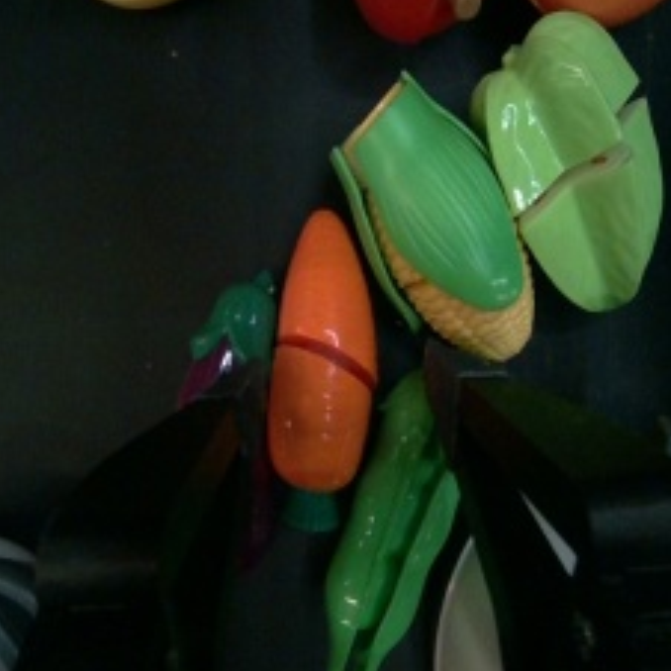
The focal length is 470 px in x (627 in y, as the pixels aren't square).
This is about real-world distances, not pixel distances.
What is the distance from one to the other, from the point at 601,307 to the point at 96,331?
0.18m

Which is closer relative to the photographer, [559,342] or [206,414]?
[206,414]

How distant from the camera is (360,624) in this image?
0.521 ft

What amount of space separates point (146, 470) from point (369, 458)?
0.321 ft

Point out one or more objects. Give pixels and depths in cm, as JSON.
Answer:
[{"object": "carrot", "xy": [325, 351], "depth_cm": 15.1}]

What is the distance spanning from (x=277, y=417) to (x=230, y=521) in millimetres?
43

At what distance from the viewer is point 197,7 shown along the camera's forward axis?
0.574 ft

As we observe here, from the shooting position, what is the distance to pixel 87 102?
175 mm

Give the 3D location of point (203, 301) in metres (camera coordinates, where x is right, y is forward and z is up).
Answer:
(-0.051, 0.179, 0.010)

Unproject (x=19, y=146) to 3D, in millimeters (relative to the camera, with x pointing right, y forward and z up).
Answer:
(-123, 174, 55)

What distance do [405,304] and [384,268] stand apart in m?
0.01

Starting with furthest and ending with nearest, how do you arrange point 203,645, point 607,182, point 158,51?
point 158,51 → point 607,182 → point 203,645

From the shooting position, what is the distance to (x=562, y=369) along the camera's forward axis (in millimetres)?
183

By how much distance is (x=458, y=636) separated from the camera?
0.538ft

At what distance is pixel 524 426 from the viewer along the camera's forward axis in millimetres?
93

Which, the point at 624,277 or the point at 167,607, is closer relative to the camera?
the point at 167,607

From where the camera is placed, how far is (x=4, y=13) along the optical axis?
0.566ft

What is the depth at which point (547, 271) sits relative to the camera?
0.15 m
